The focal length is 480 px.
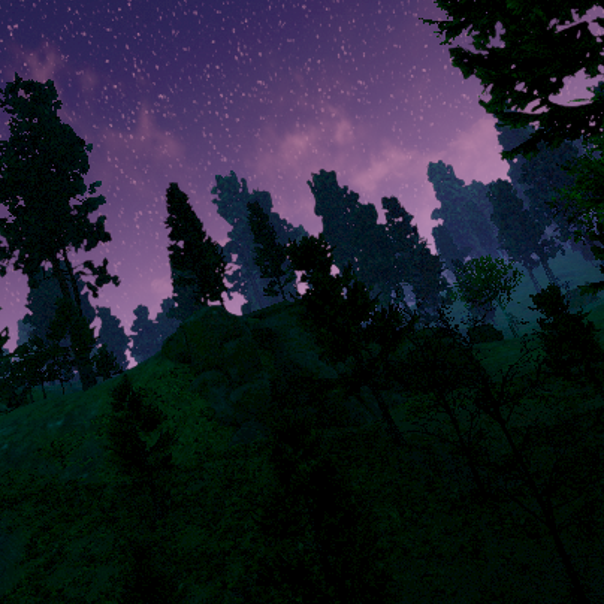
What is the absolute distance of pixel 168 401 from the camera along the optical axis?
36135mm

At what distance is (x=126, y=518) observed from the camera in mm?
22792

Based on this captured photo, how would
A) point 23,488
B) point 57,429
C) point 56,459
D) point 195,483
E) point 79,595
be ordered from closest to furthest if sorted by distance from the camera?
point 79,595 < point 195,483 < point 23,488 < point 56,459 < point 57,429

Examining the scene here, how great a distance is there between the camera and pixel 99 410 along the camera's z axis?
121 ft

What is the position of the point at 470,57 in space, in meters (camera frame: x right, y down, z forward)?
(3.84, -5.64, 10.55)

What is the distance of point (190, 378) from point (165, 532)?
1715 centimetres

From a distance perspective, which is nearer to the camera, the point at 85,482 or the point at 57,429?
the point at 85,482

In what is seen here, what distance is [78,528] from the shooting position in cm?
2220

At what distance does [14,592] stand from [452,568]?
51.3 ft

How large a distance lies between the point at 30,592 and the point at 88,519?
4180 mm

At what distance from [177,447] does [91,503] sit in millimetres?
9267

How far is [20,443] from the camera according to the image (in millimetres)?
35651

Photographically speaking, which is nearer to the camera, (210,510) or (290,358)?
(210,510)

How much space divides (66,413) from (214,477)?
61.7 ft

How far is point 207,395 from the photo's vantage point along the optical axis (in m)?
36.1

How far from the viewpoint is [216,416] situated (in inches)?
1356

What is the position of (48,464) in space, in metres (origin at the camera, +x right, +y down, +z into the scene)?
(-16.94, 10.54, 32.62)

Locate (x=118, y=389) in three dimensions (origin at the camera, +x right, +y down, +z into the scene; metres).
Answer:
(-8.35, 3.82, 21.90)

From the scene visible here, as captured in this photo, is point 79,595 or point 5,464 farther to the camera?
point 5,464

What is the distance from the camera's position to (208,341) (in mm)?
37538

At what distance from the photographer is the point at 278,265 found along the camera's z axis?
61.9 m

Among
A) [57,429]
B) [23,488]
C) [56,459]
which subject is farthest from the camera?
[57,429]

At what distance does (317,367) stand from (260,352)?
647 centimetres
